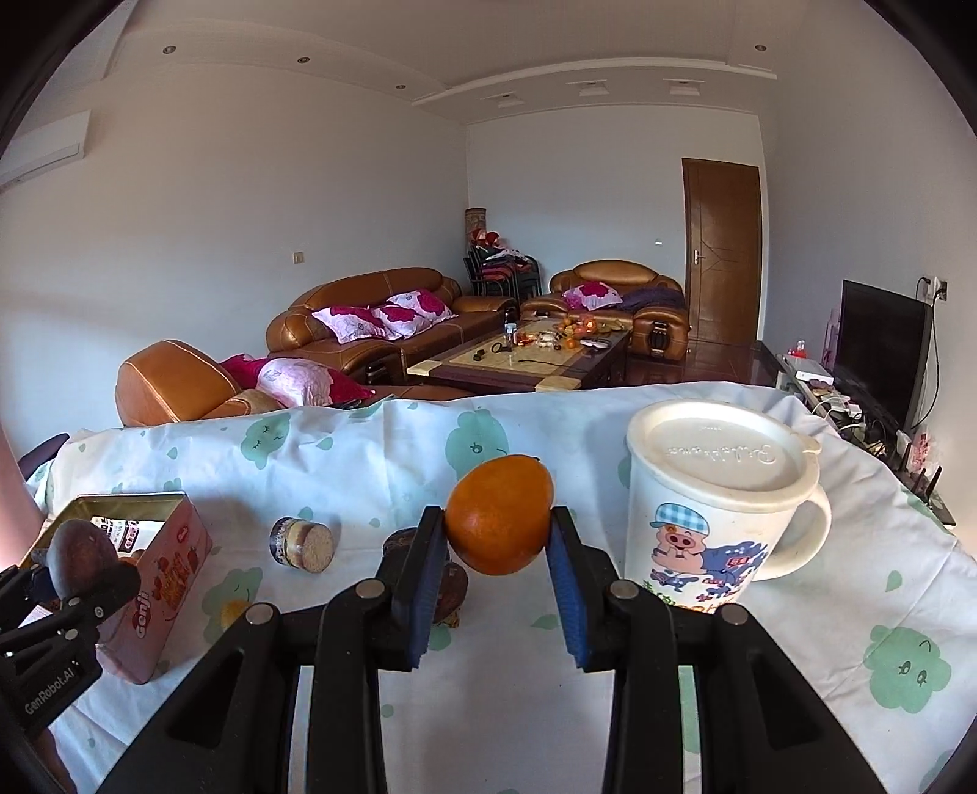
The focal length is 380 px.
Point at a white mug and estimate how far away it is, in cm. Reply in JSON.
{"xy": [720, 478], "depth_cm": 13.5}
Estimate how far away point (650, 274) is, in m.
3.349
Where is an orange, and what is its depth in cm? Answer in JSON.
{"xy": [496, 513], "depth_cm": 10.9}
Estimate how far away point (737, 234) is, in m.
3.075
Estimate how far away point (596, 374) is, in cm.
166.8
